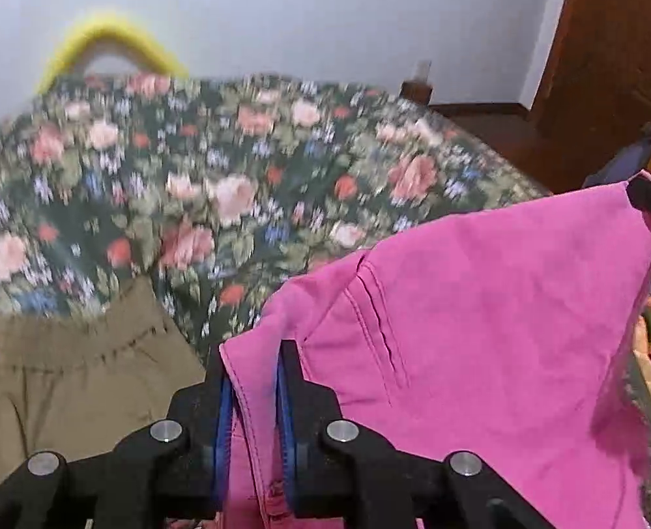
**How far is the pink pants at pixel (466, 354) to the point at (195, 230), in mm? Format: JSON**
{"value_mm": 310}

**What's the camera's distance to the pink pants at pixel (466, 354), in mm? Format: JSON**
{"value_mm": 147}

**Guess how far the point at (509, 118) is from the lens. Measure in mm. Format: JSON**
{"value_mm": 2049}

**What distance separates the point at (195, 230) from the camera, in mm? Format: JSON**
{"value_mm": 385}

